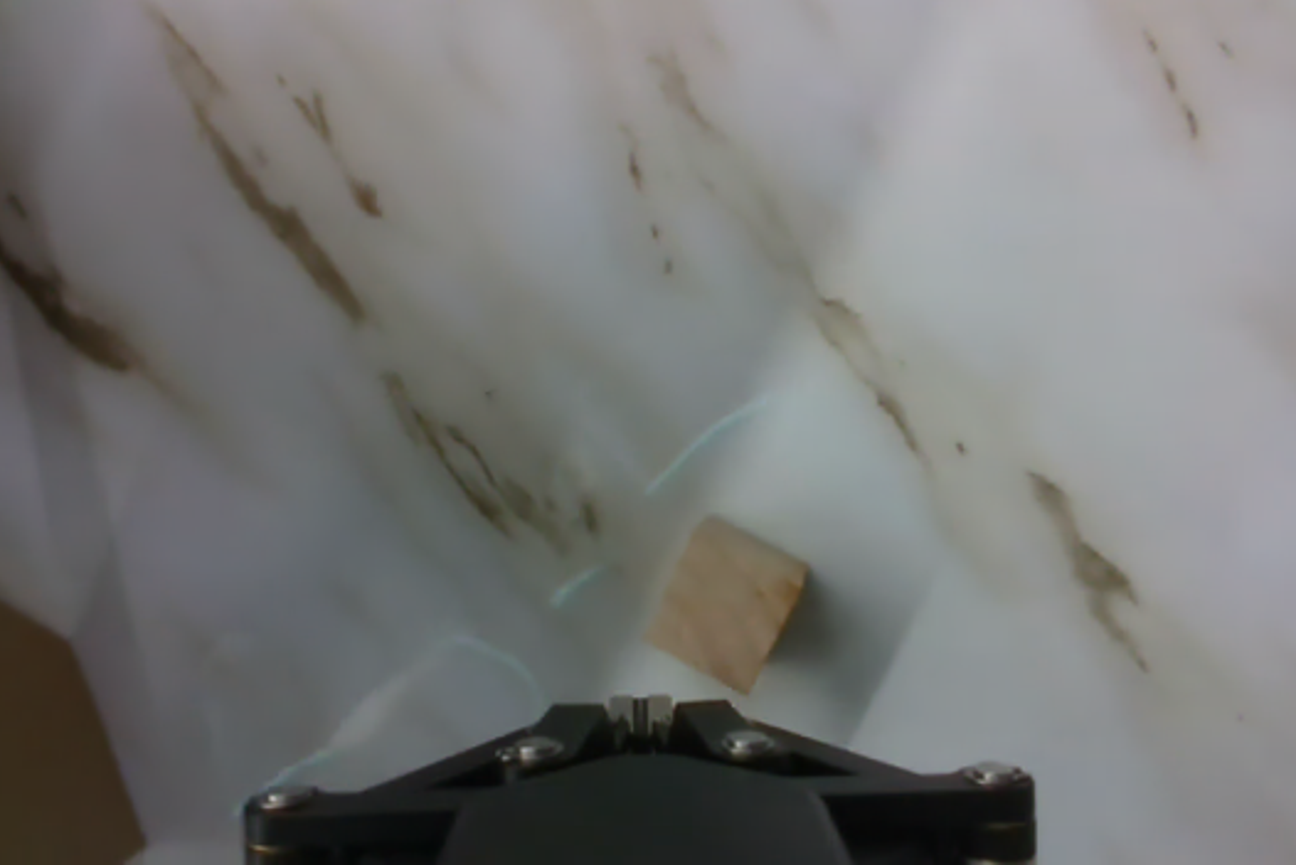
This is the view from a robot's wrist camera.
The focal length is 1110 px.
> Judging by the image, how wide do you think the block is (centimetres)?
3.0 cm.
